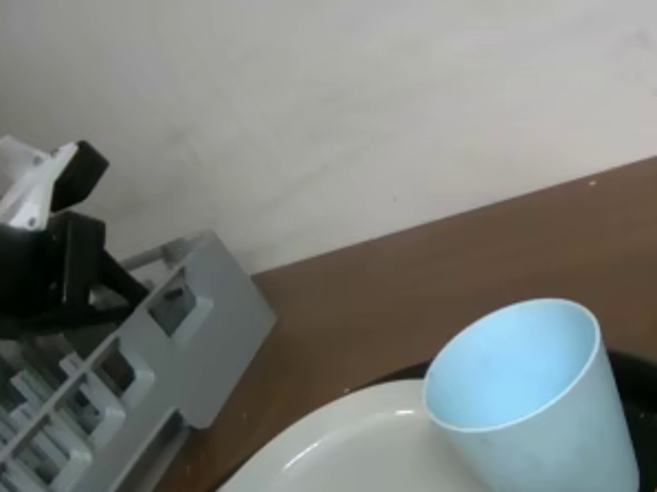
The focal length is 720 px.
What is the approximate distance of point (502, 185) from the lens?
646mm

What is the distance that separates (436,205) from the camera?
68.7 centimetres

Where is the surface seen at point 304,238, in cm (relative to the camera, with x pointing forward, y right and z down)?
(77.6, -2.2, -0.7)

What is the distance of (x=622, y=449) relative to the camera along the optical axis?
0.269 meters

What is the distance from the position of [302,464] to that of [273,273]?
15.05 inches

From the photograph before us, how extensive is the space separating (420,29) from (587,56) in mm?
141

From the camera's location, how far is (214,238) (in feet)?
2.077

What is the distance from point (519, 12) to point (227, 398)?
388mm

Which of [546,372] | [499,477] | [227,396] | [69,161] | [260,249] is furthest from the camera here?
[260,249]

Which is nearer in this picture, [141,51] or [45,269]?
[45,269]

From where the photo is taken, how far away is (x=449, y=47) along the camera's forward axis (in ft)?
1.965

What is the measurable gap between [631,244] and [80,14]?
0.560 m

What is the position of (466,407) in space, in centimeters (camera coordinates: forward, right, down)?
(30.2, 6.0, 7.0)

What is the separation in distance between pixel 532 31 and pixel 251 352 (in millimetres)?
358

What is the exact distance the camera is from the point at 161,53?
724 millimetres

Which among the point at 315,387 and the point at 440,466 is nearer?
the point at 440,466

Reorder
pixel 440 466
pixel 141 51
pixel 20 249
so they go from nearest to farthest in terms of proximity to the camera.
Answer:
1. pixel 440 466
2. pixel 20 249
3. pixel 141 51

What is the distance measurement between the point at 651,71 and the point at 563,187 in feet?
0.404

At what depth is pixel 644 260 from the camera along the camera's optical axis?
0.447 m

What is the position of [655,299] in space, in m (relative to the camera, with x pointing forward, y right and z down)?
(0.404, 0.197, 0.032)

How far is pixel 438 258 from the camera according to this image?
620 millimetres

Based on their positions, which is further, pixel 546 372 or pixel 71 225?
pixel 71 225

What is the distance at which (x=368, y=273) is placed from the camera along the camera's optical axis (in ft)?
2.197
